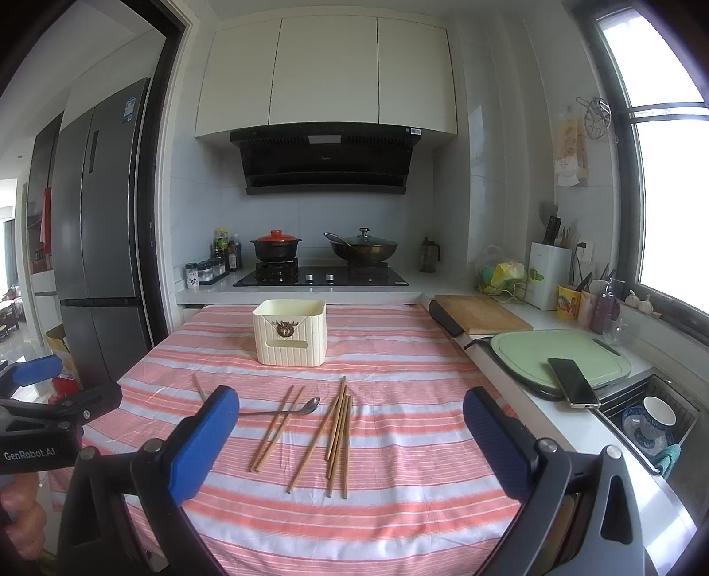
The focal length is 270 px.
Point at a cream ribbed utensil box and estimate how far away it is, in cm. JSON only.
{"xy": [290, 337], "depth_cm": 59.1}
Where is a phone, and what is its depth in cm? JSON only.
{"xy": [572, 382], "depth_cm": 36.7}
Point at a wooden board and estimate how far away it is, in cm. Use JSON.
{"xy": [480, 313], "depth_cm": 74.1}
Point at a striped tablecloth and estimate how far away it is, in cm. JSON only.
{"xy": [399, 522], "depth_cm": 24.4}
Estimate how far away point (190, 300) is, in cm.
101.3
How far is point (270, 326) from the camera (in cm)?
58.4
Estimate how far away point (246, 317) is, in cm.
89.4
